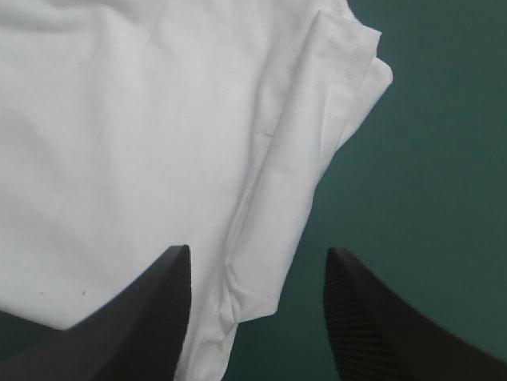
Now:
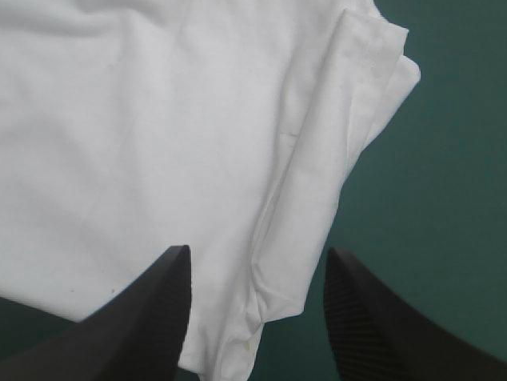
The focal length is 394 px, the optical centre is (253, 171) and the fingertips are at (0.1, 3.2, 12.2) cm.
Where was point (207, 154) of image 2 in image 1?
[182, 154]
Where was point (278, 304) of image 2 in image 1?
[252, 304]
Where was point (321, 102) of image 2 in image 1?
[295, 102]
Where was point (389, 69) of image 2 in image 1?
[363, 70]
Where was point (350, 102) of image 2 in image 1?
[324, 103]
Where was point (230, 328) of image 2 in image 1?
[203, 329]
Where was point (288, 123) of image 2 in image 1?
[263, 123]
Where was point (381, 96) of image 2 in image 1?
[355, 97]
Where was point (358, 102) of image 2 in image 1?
[332, 102]
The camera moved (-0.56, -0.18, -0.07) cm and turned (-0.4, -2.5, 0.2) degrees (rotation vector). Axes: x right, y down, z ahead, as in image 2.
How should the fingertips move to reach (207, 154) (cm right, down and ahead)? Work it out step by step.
Match in image 1: (182, 154)
Lens distortion: small
Without the rotation = (182, 154) rotated by (0.4, 2.5, -0.2) degrees = (200, 152)
Shift in x = 200 - 207 = -7 px, too small to triangulate
Depth by eye ≈ 28.4 cm
Right of the camera = (x - centre x) × depth / focal length = (207 - 253) × 28.4 / 394 = -3.3 cm
Down from the camera = (y - centre y) × depth / focal length = (154 - 171) × 28.4 / 394 = -1.2 cm
Offset = (right, down, depth) - fingertips = (-3.3, -1.2, 28.4) - (0.1, 3.2, 12.2) = (-3.4, -4.4, 16.2) cm
Would closing now pinch that exact spot? no
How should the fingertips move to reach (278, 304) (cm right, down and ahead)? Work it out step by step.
Match in image 1: (252, 304)
Lens distortion: small
Without the rotation = (252, 304) rotated by (0.4, 2.5, -0.2) degrees = (270, 301)
Shift in x = 270 - 278 = -8 px, too small to triangulate
Depth by eye ≈ 24.9 cm
Right of the camera = (x - centre x) × depth / focal length = (278 - 253) × 24.9 / 394 = 1.6 cm
Down from the camera = (y - centre y) × depth / focal length = (304 - 171) × 24.9 / 394 = 8.4 cm
Offset = (right, down, depth) - fingertips = (1.6, 8.4, 24.9) - (0.1, 3.2, 12.2) = (1.5, 5.2, 12.7) cm
Would closing now pinch that exact spot? no
